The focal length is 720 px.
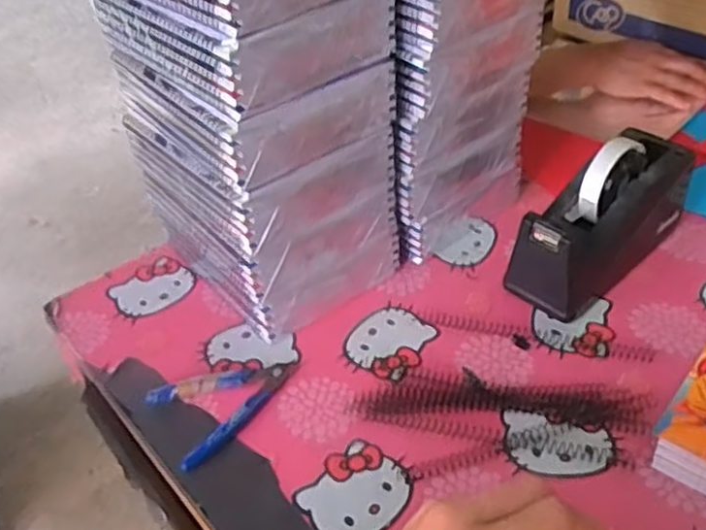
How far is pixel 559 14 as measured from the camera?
1.127 metres

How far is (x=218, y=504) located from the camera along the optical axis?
549mm

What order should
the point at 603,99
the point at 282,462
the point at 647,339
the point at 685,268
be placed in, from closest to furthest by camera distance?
the point at 282,462 < the point at 647,339 < the point at 685,268 < the point at 603,99

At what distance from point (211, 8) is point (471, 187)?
33.8cm

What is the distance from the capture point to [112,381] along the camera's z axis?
0.656m

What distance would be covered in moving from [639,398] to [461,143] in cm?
27.9

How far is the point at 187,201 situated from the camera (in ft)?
2.171

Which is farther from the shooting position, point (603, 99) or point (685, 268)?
point (603, 99)

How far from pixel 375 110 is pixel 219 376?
10.29 inches

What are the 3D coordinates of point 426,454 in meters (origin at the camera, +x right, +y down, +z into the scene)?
(0.057, 0.147, 0.559)

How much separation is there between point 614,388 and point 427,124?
0.274 meters

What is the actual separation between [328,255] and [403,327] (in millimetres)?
97

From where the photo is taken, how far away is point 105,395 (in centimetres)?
64.6

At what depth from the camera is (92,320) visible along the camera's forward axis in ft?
2.335

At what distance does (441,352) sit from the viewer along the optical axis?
640 millimetres

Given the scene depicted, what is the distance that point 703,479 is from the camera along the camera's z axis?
1.680 feet

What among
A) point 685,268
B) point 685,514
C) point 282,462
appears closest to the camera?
point 685,514

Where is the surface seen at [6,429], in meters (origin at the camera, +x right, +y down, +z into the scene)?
(-0.846, 0.402, 1.816)

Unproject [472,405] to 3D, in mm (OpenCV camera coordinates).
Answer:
(98, 115, 590)

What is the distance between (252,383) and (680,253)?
0.439m

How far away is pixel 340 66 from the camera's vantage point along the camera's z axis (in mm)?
556

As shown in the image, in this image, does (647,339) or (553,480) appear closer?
(553,480)

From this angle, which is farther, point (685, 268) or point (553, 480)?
point (685, 268)
